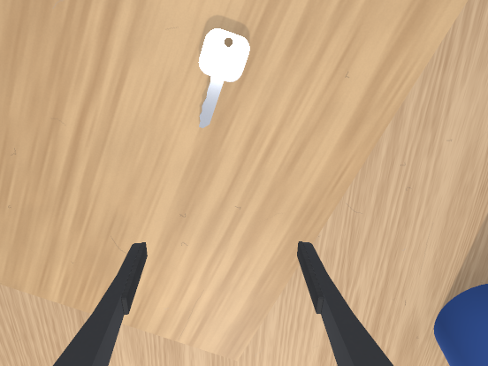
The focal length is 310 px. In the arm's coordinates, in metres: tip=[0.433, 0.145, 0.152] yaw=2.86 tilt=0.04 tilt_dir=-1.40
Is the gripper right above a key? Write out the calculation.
Key: at (220, 66)
Going straight down, the gripper lands at: (223, 177)
Gap right in the picture ~ -0.001 m
Gap up in the picture ~ 0.058 m
Picture right, in the arm's axes = (cos(yaw), sin(yaw)) = (cos(2.86), sin(2.86)) = (-0.961, 0.278)
Picture up, in the arm's axes = (-sin(yaw), cos(yaw)) = (-0.278, -0.961)
Move = gap right * picture right + gap up * picture up = -0.001 * (-0.961, 0.278) + 0.058 * (-0.278, -0.961) = (-0.015, -0.056) m
Goal = tip + move = (0.433, 0.145) + (-0.015, -0.056) = (0.418, 0.089) m
Distance to move = sqrt((-0.015)**2 + (-0.056)**2) = 0.058 m
Lined up (within 0.02 m)? 0.058 >= 0.02, so no
